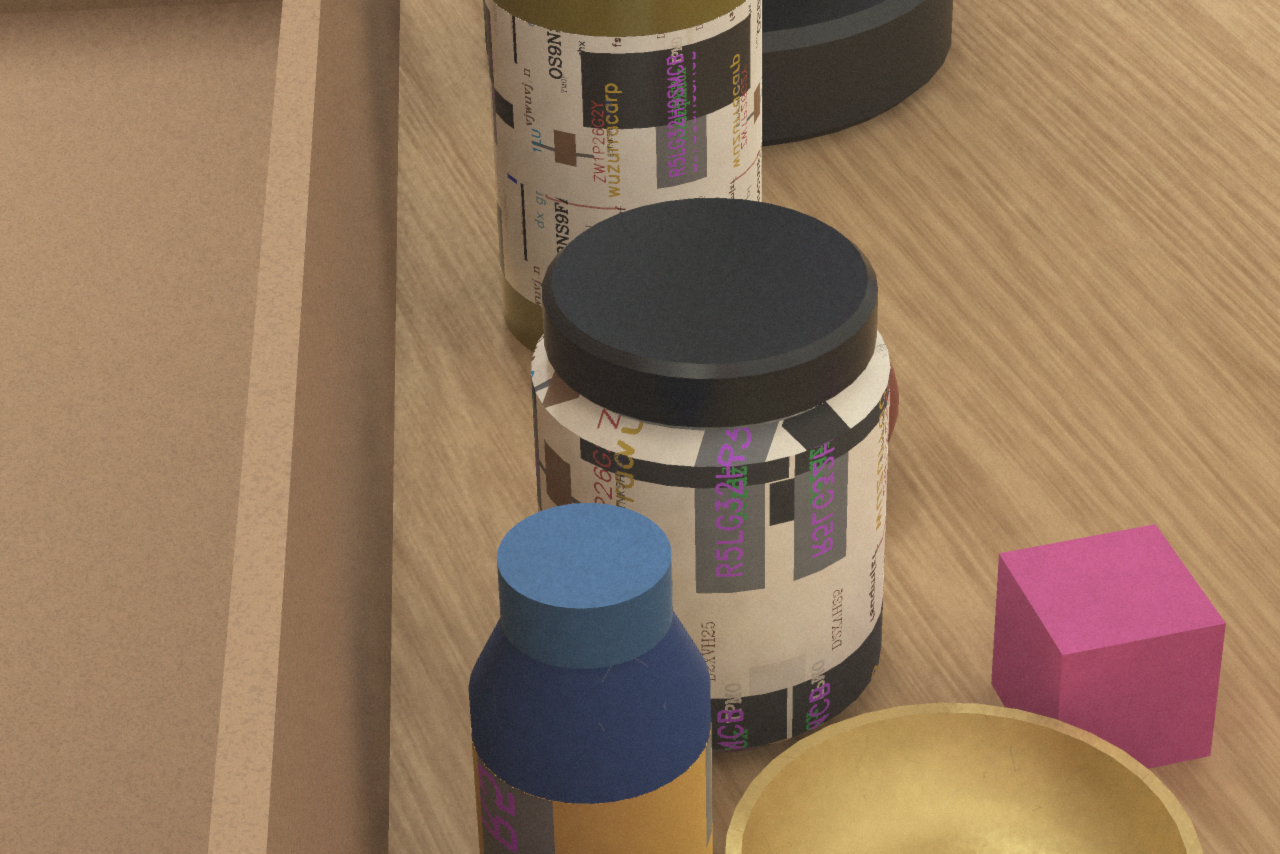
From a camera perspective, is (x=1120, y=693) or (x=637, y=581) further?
(x=1120, y=693)

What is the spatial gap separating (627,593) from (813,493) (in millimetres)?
79

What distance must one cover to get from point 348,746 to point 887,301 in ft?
0.979

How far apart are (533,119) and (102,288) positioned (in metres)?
0.135

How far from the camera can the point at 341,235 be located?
53.0 cm

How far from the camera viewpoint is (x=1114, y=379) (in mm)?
709

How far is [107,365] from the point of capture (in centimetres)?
71.9

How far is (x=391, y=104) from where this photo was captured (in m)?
0.782

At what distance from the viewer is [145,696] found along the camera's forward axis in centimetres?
61.3

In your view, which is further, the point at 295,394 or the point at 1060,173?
the point at 1060,173

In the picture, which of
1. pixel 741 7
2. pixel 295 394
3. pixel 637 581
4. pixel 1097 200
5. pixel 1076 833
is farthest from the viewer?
pixel 1097 200

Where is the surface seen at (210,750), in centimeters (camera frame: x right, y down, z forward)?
(-8.8, 6.6, 59.9)

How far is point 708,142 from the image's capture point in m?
0.686

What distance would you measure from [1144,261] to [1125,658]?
20.4 cm

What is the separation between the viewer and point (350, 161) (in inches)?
22.51

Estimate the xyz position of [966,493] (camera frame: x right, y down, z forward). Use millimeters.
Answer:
(75, 15, 672)

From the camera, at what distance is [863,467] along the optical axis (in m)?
0.570
